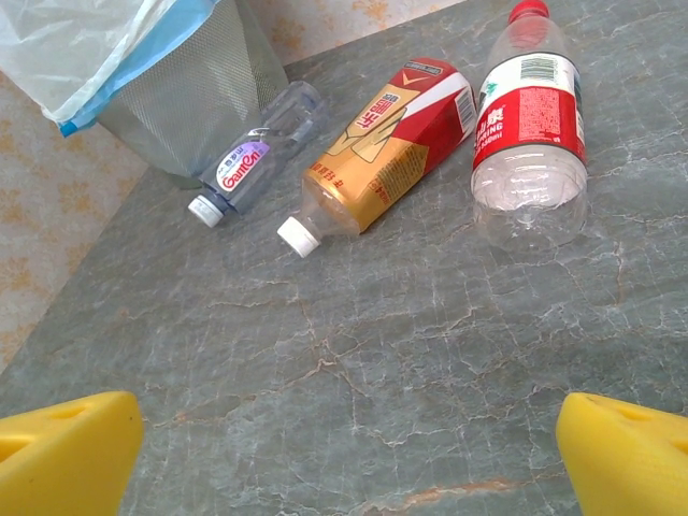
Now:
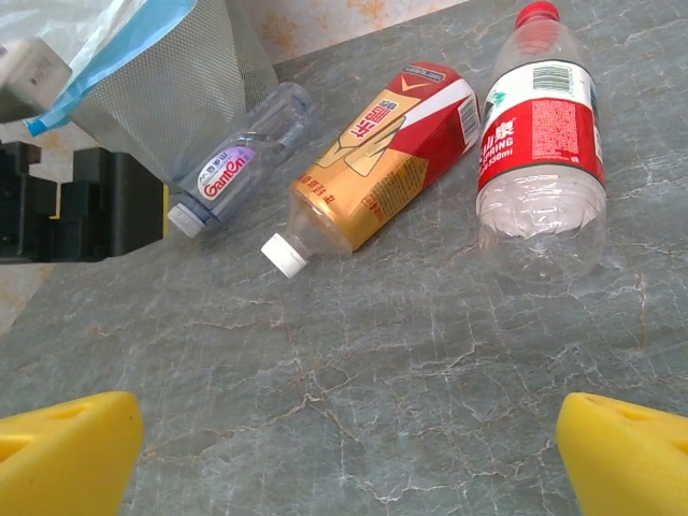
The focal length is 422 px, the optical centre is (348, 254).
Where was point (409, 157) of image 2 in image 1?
[410, 144]
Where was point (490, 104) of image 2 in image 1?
[484, 94]
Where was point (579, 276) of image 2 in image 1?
[565, 245]
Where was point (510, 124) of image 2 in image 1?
[500, 110]
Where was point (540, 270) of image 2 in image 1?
[529, 241]
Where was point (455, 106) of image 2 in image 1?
[452, 98]
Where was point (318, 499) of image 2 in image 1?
[333, 447]
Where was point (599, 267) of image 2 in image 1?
[582, 236]
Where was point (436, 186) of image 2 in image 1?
[437, 172]
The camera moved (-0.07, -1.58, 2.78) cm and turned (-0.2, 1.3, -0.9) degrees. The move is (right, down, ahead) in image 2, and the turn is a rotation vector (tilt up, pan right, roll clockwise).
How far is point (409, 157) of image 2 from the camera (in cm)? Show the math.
Match in image 1: (410, 144)
Lens distortion: small
Corrected for the turn = (410, 144) rotated by (0.2, -1.3, 0.9) degrees = (402, 144)
Disparity in y = 144 - 157 = -13 px
Pixels from centre = 144 - 254 = -110 px
Depth = (focal length * move down - pixels from centre * move ahead) / disparity = (422 * (-1.58) - (-110) * 2.78) / (-13) = (-666.76 - (-305.8)) / (-13) = -360.96 / (-13) = 27.8 cm
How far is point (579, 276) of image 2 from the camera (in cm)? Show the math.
Match in image 1: (565, 245)
Lens distortion: small
Corrected for the turn = (565, 245) rotated by (0.2, -1.3, 0.9) degrees = (553, 247)
Disparity in y = 247 - 276 = -29 px
Pixels from centre = 247 - 254 = -7 px
Depth = (focal length * move down - pixels from centre * move ahead) / disparity = (422 * (-1.58) - (-7) * 2.78) / (-29) = (-666.76 - (-19.46)) / (-29) = -647.3 / (-29) = 22.3 cm
